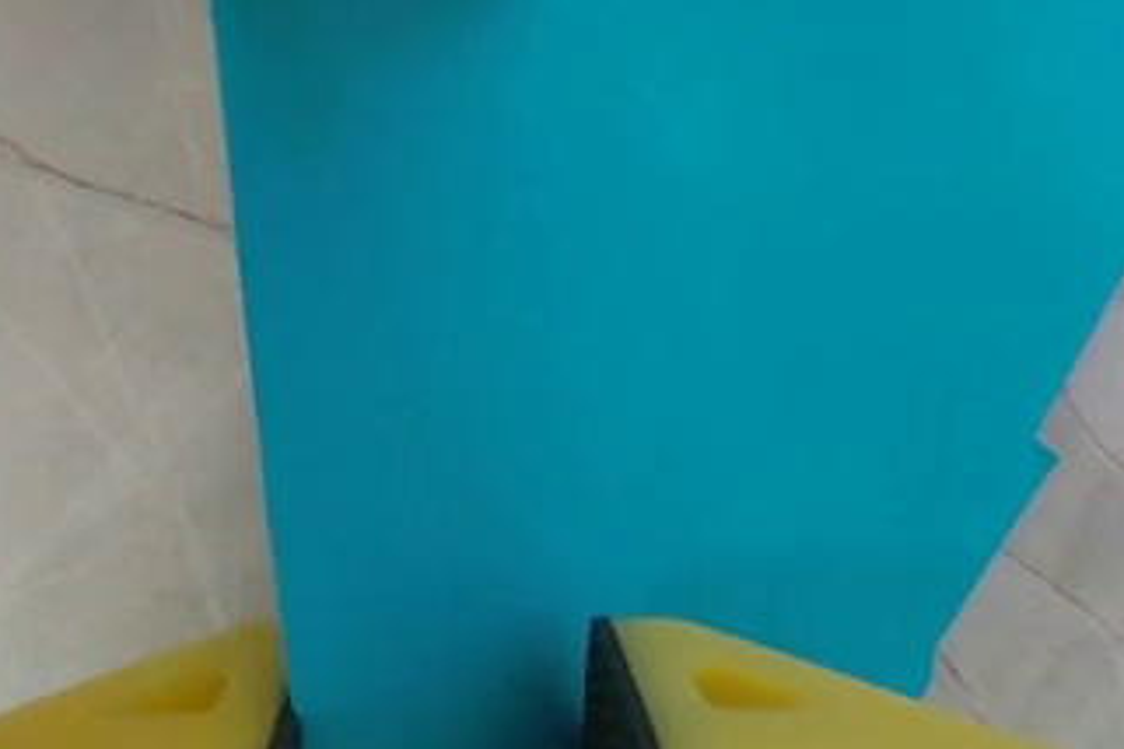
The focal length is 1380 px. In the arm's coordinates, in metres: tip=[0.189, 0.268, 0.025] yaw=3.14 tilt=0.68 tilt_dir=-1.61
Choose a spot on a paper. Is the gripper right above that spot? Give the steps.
Paper: pixel (810, 201)
Going straight down, the gripper lands at: (462, 682)
Error right in the image ≈ 0.029 m
Error up in the image ≈ 0.036 m
Image right, in the arm's axes = (cos(yaw), sin(yaw)) = (cos(3.14), sin(3.14)) = (-1.000, 0.002)
Image up, in the arm's axes = (-sin(yaw), cos(yaw)) = (-0.002, -1.000)
Move = error right · image right + error up · image up = 0.029 · (-1.000, 0.002) + 0.036 · (-0.002, -1.000) = (-0.029, -0.036) m
New position = tip + move = (0.189, 0.268) + (-0.029, -0.036) = (0.160, 0.232) m
Length of the move = √((-0.029)² + (-0.036)²) = 0.046 m
Lined up (within 0.02 m)? 0.046 ≥ 0.02, so no
